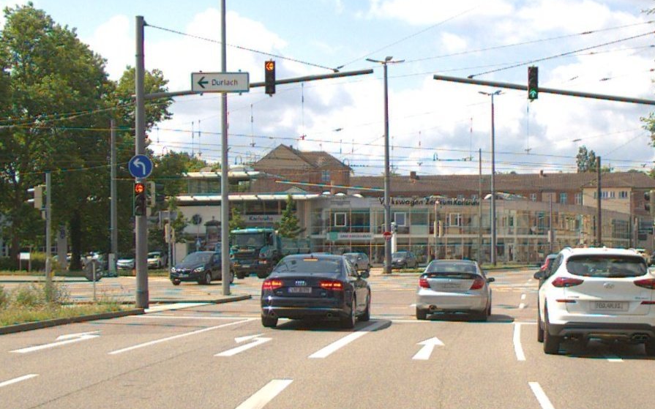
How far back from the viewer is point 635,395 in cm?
1318

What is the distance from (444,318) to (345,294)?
2676 millimetres

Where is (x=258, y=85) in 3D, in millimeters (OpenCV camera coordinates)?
(-1791, -2950, 31278)

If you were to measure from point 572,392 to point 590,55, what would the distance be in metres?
20.2

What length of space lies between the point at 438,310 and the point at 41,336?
31.7 feet

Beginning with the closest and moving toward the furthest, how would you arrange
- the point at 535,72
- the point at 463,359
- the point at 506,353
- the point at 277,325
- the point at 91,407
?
the point at 91,407, the point at 463,359, the point at 506,353, the point at 277,325, the point at 535,72

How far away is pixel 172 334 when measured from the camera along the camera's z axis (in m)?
22.2

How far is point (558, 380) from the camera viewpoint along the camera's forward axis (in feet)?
47.3

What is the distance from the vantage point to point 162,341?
20183mm

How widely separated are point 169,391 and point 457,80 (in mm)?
19528

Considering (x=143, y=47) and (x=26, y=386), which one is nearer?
(x=26, y=386)

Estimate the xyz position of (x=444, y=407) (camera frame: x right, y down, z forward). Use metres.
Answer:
(1.19, 1.98, 11.94)

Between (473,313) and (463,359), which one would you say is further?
(473,313)

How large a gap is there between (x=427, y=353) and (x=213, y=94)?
14.4m

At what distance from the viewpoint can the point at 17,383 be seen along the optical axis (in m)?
13.6

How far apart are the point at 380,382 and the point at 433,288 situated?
12919mm

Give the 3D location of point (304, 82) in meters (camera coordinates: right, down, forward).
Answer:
(-0.58, -3.04, 31.24)

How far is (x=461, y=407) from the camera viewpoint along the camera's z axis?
1186 centimetres

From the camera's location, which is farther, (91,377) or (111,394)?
(91,377)

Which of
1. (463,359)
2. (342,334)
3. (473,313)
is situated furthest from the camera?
(473,313)

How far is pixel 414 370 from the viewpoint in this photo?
51.5 feet

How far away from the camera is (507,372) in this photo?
50.4 feet

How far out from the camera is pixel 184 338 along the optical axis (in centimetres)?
2094
